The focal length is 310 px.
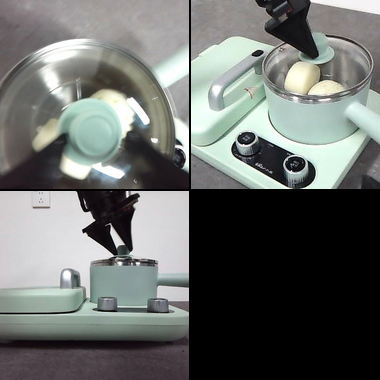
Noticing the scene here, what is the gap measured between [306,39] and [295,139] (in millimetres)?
145

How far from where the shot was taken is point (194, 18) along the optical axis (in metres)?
0.949

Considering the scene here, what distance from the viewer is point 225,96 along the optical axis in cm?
48.0

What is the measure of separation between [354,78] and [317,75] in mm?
53

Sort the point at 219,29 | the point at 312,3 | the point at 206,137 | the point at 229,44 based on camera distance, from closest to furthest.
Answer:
the point at 206,137
the point at 229,44
the point at 219,29
the point at 312,3

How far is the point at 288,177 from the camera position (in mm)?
402

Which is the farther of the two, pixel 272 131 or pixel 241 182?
pixel 272 131

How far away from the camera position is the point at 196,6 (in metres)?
1.018

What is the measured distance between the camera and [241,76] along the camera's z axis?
1.680 feet

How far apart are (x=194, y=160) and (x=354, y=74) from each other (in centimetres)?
29.5

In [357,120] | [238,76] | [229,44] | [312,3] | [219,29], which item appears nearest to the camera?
[357,120]

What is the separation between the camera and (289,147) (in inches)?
17.87

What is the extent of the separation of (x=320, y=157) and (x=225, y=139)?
0.483 feet

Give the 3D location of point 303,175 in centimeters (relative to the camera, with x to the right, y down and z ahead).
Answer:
(2.3, 10.4, 39.8)

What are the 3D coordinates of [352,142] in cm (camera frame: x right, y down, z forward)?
(9.7, 7.0, 45.3)

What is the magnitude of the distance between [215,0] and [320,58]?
0.720 m

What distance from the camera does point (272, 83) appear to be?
42.1cm

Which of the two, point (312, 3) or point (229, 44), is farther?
point (312, 3)

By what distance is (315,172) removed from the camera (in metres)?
0.416

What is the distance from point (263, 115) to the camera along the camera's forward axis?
508 mm

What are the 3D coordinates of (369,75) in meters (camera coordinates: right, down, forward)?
(0.111, -0.025, 0.423)

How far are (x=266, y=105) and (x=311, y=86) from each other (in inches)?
3.71

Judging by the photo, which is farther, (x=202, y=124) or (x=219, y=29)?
(x=219, y=29)
